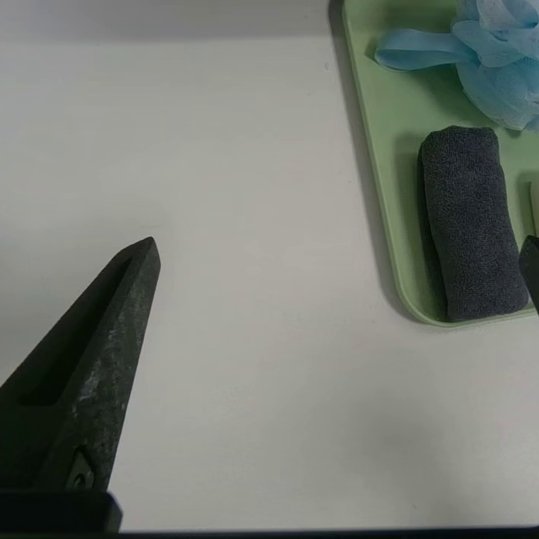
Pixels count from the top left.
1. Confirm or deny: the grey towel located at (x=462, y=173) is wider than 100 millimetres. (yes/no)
no
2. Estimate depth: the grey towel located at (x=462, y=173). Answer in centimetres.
31.1 centimetres
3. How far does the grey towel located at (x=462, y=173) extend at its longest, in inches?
5.0 inches
